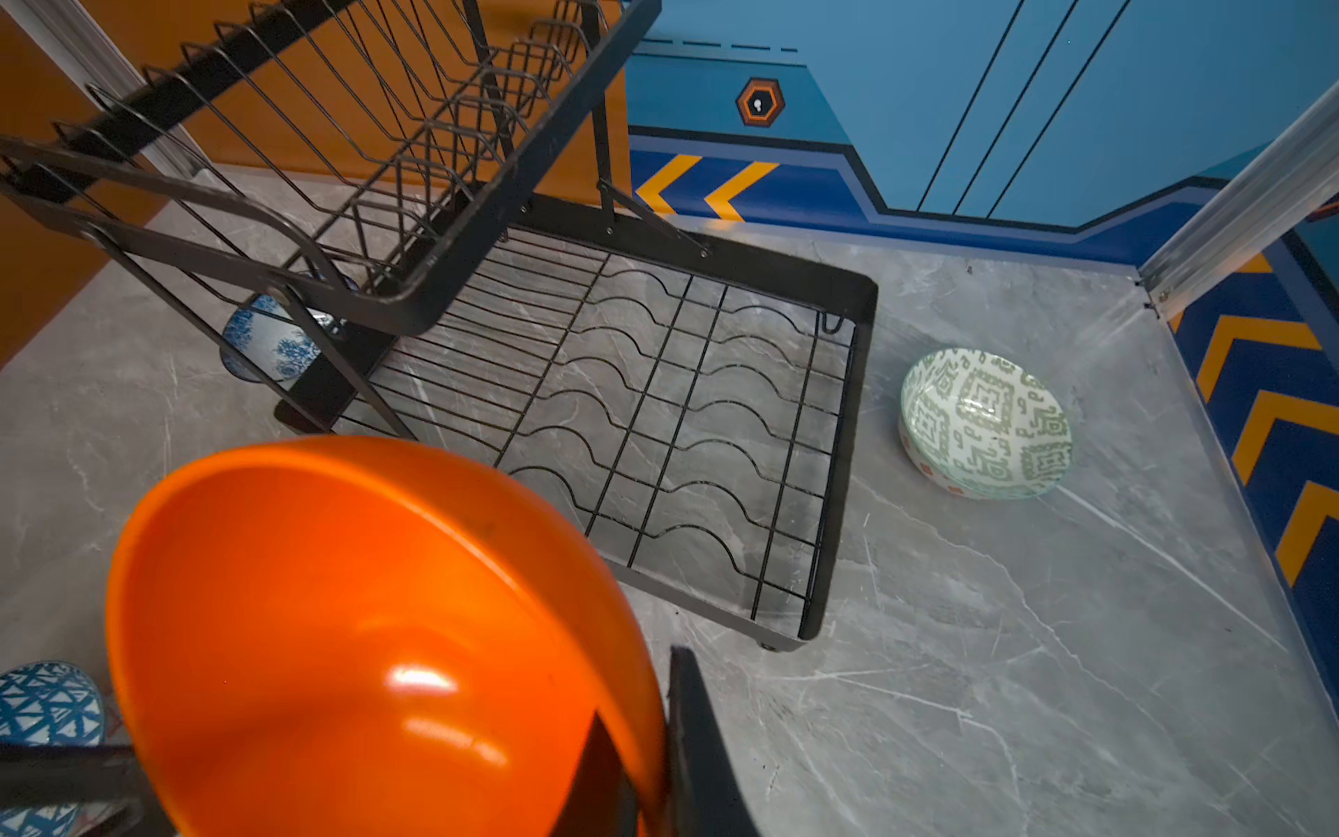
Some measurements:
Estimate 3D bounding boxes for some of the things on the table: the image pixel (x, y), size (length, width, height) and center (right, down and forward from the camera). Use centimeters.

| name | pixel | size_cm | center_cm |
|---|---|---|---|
| green patterned bowl | [977, 425] | [11.5, 11.3, 5.0] | [23.8, 1.2, 38.3] |

